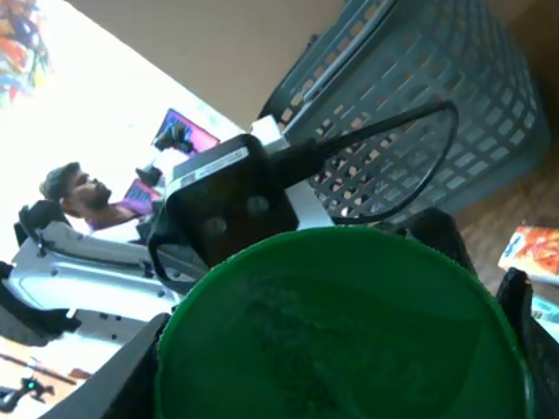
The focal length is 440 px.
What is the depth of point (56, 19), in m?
2.720
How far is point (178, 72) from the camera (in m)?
0.922
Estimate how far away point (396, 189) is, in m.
0.597
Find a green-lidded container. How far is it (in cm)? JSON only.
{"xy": [339, 330], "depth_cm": 7.9}
